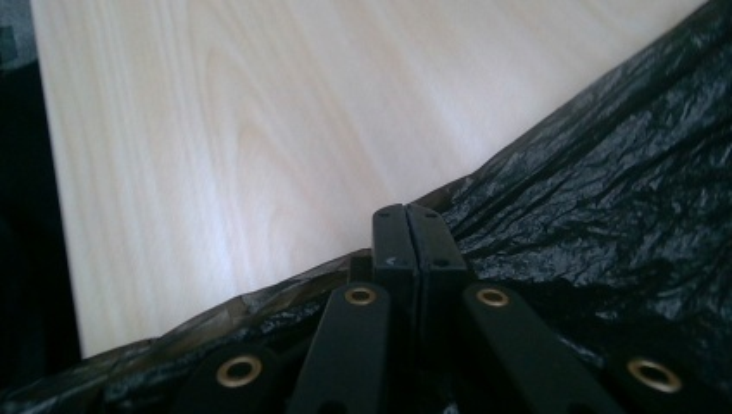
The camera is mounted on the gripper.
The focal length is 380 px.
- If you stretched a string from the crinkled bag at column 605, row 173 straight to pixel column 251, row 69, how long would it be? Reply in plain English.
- The distance of the crinkled bag at column 605, row 173 from pixel column 251, row 69 is about 141 mm.
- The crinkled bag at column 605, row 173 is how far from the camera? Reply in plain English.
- The crinkled bag at column 605, row 173 is at a depth of 134 mm.
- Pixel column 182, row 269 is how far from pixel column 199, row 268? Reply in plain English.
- The 3D distance between pixel column 199, row 268 and pixel column 182, row 269 comes to 6 mm.
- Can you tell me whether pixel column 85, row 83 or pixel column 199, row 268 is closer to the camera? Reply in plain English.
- Of pixel column 199, row 268 and pixel column 85, row 83, the one nearer the lens is pixel column 199, row 268.
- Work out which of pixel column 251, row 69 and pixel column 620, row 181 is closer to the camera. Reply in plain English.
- Between pixel column 620, row 181 and pixel column 251, row 69, the nearer to the camera turns out to be pixel column 620, row 181.
